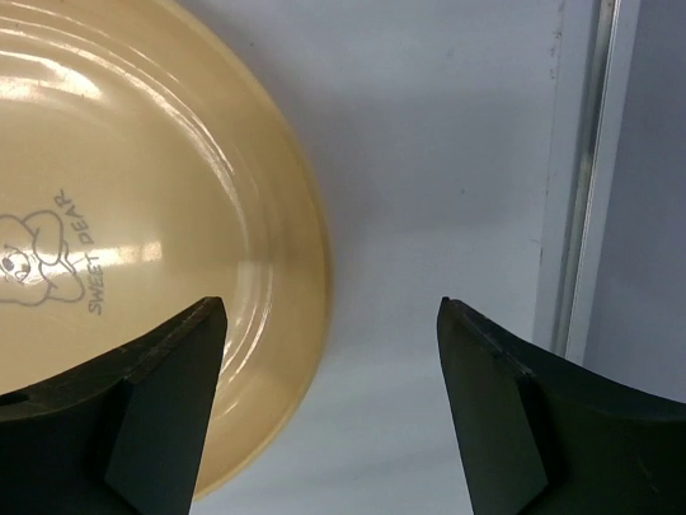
Between the plate located at (80,164) and the metal rail located at (587,190), the greater distance from the camera belongs to the metal rail.
From the camera's viewpoint, the closer of the point at (459,55) and the point at (186,396) is the point at (186,396).
The range from the camera to the table located at (435,126) is 16.7 cm.
The point at (632,246) has a depth from the camera of 22.0 cm.
The distance from the camera to the point at (428,289) is 19.5 cm.
Going straight from the point at (632,246) to the plate located at (80,164) covers 22.0 cm.
